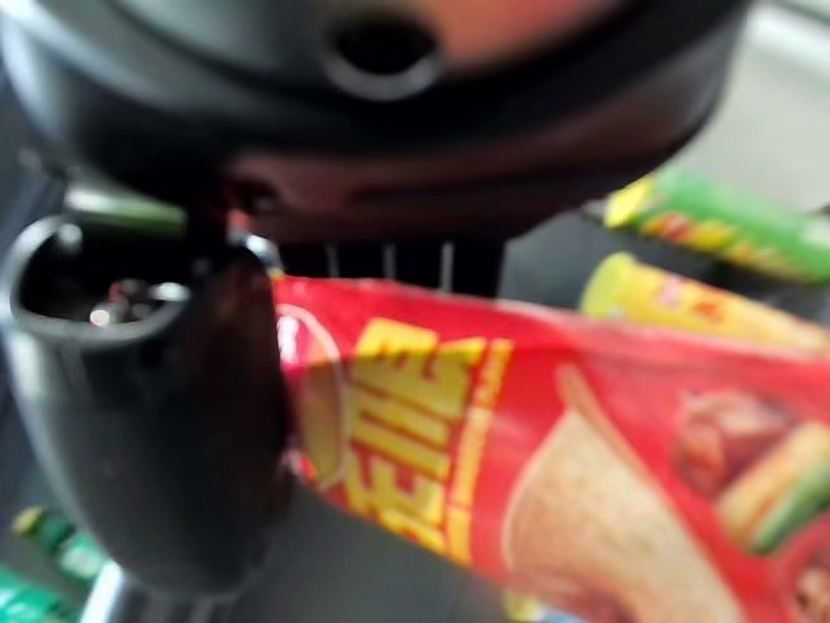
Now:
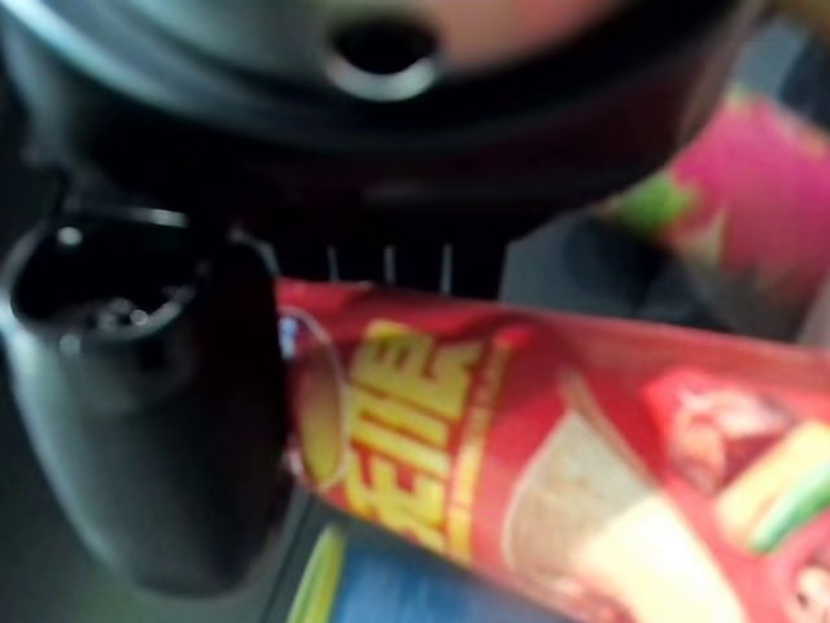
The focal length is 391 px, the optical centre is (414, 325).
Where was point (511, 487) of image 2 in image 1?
moved
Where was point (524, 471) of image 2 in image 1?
moved
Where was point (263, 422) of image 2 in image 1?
on the gripper
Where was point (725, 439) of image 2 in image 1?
moved
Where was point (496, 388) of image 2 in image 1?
moved
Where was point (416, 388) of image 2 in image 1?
moved
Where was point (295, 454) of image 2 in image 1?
on the gripper
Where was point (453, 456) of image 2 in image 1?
moved
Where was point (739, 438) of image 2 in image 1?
moved
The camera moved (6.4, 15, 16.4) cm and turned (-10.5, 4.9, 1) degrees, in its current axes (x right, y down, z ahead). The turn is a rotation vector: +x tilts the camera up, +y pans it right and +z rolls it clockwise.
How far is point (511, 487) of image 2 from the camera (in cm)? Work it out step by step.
Match in image 1: it moved, so can't triangulate
Depth by eye ≈ 6.6 cm
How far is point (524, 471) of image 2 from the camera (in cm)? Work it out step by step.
Match in image 1: it moved, so can't triangulate
Depth by eye ≈ 6.5 cm
